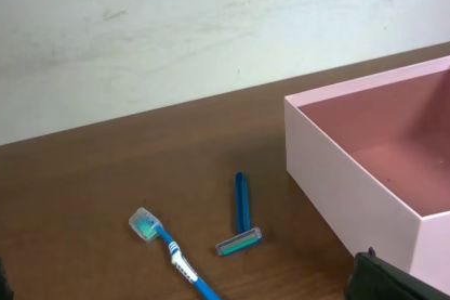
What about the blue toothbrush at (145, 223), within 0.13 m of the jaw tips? no
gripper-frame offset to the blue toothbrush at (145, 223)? left by 0.037 m; down by 0.151 m; forward by 0.215 m
